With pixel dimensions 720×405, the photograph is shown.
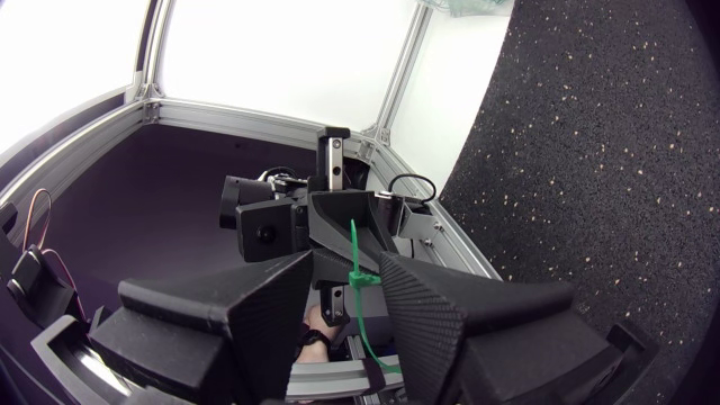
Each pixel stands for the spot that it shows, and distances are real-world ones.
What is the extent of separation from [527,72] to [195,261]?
5.757 ft

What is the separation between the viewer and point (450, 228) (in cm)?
42.1

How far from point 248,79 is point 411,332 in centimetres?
75.6

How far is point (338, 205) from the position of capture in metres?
0.177

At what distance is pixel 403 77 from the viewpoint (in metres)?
0.706

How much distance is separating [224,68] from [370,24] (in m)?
0.445

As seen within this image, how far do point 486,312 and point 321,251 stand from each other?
141 mm

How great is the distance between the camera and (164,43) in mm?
513

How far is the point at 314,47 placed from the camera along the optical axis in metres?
0.648

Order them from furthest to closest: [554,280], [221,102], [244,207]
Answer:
[221,102], [554,280], [244,207]

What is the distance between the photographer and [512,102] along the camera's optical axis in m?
0.340

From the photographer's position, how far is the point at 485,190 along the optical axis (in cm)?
38.5

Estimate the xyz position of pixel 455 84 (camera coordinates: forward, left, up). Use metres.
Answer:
(0.504, -0.236, 0.235)

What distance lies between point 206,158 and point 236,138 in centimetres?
41.8

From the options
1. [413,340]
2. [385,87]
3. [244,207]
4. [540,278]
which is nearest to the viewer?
[413,340]

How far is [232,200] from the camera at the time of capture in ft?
0.809

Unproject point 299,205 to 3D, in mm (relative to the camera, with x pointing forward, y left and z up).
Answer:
(196, 39, -12)

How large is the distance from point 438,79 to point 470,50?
0.409ft

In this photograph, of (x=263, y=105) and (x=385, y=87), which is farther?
(x=385, y=87)

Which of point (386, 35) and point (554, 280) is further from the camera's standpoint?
point (386, 35)

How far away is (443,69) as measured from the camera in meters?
0.543

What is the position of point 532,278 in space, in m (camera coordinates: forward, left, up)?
(0.269, -0.250, -0.121)

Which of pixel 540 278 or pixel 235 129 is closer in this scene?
pixel 540 278
